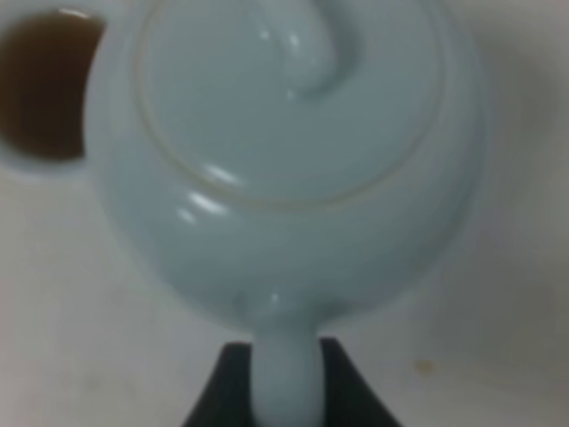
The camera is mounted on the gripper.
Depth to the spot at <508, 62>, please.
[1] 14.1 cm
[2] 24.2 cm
2
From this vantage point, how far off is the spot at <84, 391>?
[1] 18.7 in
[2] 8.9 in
2
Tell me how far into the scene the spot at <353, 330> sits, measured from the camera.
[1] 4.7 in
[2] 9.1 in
2
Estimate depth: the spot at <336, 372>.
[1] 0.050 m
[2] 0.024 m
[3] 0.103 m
3
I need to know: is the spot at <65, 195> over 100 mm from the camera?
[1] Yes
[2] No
1
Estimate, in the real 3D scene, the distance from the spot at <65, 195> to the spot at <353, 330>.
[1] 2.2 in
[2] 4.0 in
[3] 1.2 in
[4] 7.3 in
2
